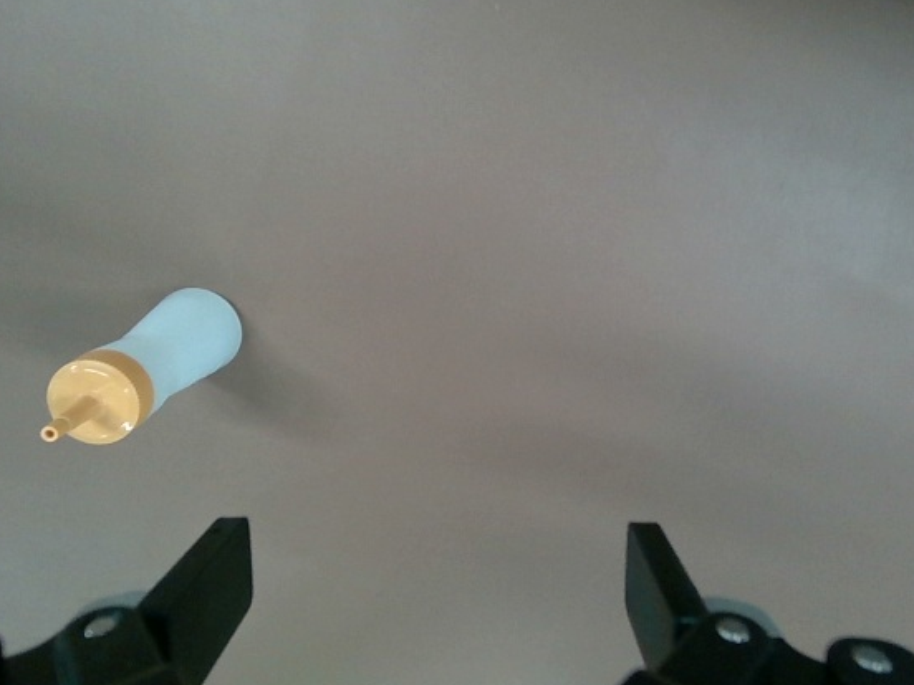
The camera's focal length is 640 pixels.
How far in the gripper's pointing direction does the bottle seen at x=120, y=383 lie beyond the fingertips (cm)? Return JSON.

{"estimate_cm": 20.8}

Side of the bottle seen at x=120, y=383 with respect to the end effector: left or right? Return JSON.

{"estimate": "left"}

